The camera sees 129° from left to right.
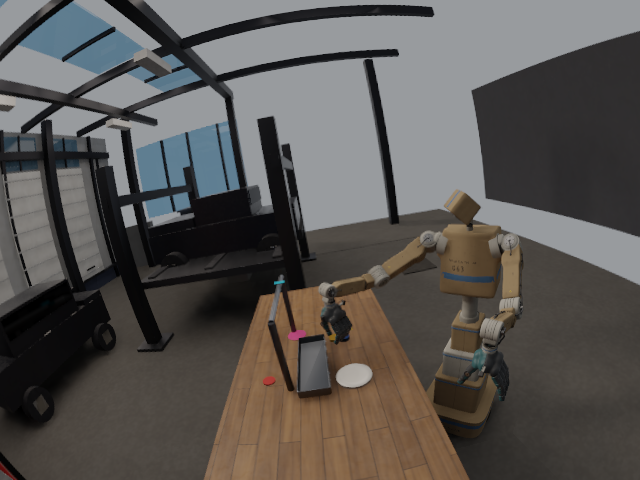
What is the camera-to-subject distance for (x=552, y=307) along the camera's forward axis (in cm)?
254.2

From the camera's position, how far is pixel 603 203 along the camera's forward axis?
13.853ft

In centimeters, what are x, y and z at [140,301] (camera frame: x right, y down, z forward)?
(-235.0, 80.5, 316.8)

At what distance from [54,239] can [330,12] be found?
26.132ft

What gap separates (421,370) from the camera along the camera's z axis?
2.298 metres

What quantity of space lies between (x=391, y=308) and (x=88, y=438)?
3.822 meters

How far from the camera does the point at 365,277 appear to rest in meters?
1.503

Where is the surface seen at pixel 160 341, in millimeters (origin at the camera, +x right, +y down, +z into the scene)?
(-2222, 1414, 3374)

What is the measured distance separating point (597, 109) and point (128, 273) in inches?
365.44

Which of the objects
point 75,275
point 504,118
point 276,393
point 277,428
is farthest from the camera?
point 504,118

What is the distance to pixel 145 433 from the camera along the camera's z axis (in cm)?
181.2

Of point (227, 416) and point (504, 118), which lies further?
point (504, 118)

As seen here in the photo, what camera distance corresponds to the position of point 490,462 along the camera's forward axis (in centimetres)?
120.2

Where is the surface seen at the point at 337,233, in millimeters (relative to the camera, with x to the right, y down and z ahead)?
(497, -185, 8089)

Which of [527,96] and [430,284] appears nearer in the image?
[430,284]

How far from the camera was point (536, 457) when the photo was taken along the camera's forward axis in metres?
1.074

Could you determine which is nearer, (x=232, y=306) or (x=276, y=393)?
(x=276, y=393)

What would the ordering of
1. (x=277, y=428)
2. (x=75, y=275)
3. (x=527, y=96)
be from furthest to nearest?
(x=527, y=96) > (x=75, y=275) > (x=277, y=428)

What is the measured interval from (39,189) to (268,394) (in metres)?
7.561

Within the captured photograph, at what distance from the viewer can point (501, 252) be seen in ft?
4.074

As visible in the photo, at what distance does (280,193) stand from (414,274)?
8.667 feet

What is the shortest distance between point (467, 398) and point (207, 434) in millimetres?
2020

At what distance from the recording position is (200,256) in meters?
4.000
